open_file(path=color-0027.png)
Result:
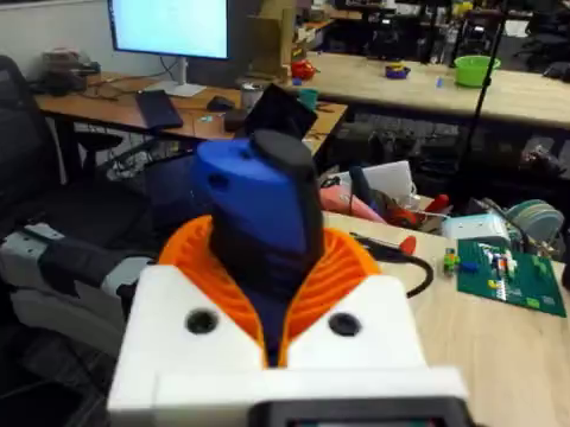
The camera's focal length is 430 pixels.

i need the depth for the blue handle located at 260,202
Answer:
0.15 meters.
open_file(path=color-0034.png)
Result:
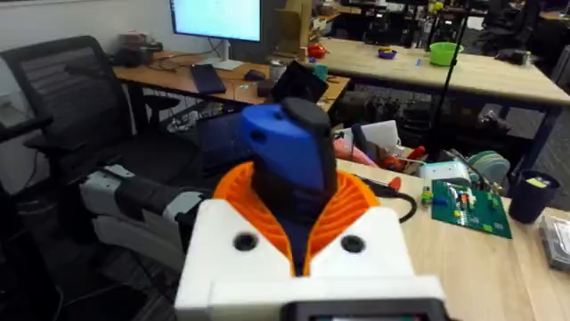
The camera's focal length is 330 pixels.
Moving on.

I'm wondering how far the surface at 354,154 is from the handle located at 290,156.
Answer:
0.95 meters.
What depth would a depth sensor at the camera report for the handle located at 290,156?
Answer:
0.15 meters.
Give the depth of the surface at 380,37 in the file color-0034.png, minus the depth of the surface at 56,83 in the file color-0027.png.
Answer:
0.81 meters.
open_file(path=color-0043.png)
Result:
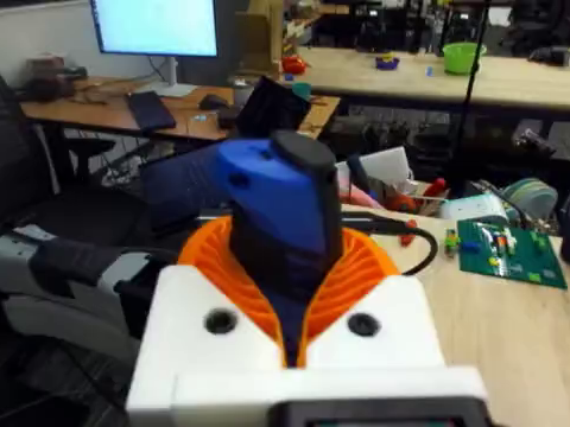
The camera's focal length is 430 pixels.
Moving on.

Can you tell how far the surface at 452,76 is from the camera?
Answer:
2.31 meters.
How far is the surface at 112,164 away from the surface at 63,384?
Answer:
1.85 meters.
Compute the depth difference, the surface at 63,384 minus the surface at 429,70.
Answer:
-0.82 meters.
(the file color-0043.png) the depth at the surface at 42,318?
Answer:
0.47 meters.
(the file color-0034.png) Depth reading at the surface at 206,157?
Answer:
0.97 meters.
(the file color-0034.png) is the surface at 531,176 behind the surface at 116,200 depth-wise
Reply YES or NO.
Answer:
YES.
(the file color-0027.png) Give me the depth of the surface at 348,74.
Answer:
2.50 meters.
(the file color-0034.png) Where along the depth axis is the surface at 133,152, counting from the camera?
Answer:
1.83 meters.
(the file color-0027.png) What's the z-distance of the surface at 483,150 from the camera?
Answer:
2.55 meters.
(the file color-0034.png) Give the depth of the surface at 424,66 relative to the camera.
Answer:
2.26 meters.
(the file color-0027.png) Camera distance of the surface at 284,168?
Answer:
0.15 meters.
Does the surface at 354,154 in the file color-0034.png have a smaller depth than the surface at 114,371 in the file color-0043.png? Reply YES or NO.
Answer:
YES.
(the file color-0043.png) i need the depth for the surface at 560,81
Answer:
2.24 meters.
